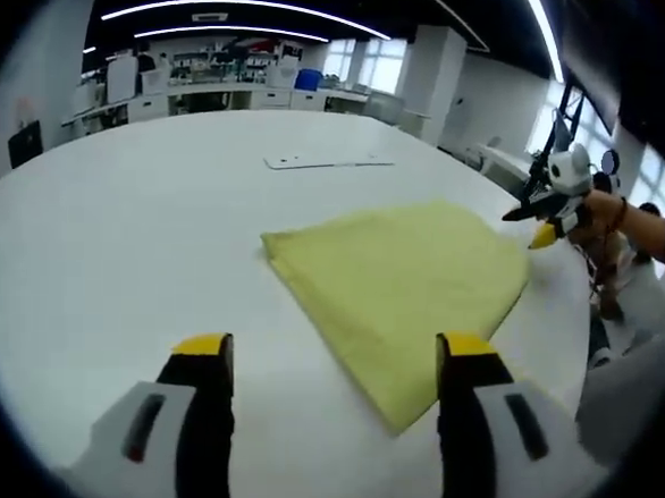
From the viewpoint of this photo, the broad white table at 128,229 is 21.5 centimetres away.
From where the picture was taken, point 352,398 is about 14.3 centimetres away.
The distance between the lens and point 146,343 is 13.3 centimetres.
